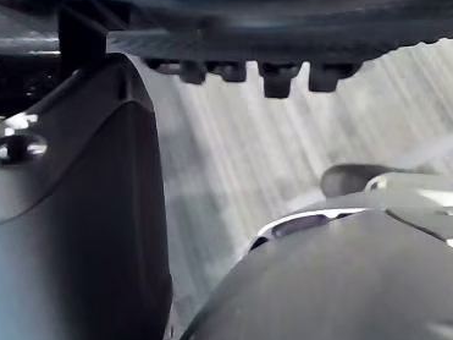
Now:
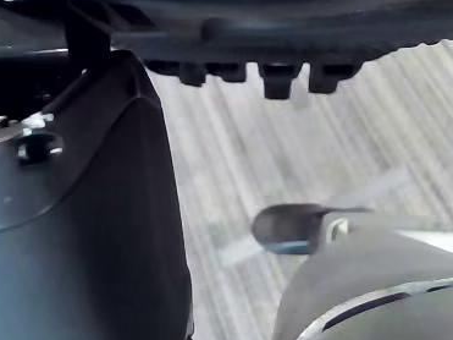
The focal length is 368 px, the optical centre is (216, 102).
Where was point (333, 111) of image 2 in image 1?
[398, 73]
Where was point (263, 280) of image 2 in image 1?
hidden
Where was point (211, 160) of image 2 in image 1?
[276, 121]
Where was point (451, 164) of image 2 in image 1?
out of view
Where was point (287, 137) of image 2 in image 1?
[351, 98]
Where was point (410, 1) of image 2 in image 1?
on the gripper
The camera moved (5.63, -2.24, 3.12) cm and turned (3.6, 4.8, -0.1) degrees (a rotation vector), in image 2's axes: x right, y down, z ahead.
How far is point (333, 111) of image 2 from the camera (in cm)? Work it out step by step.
Same point in image 1: (398, 73)
Lens distortion: small
Without the rotation = (398, 73) rotated by (-3.6, -4.8, 0.1) degrees = (361, 97)
Shift in x = 361 - 333 = 28 px
Pixels from centre = 361 - 216 = 145 px
Depth = (focal length * move right - pixels from centre * move ahead) / shift = (368 * 5.63 - 145 * 3.12) / 28 = (2071.84 - 452.4) / 28 = 1619.44 / 28 = 57.8 cm
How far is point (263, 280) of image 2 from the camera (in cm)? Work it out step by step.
Same point in image 1: hidden, so can't triangulate
Depth by eye ~ 55.3 cm
